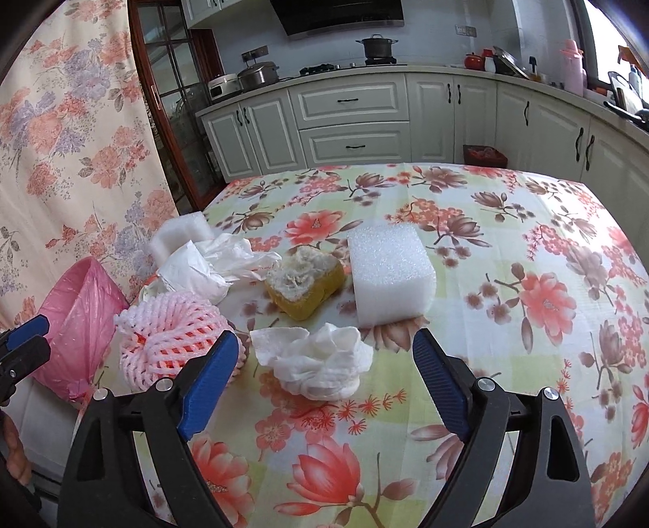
Between the crumpled tissue at column 321, row 360 and the worktop at column 527, row 252, which is nearer the lens? Reply in plain English. Between the crumpled tissue at column 321, row 360 and the worktop at column 527, row 252, the nearer to the camera turns out to be the crumpled tissue.
Between point column 377, row 296 and point column 166, row 334, which is nearer the lens? Reply in plain English. In the depth comparison of point column 166, row 334 and point column 377, row 296, the closer one is point column 166, row 334.
Tell me if point column 306, row 233 is beyond 60 cm from the camera. Yes or no? No.
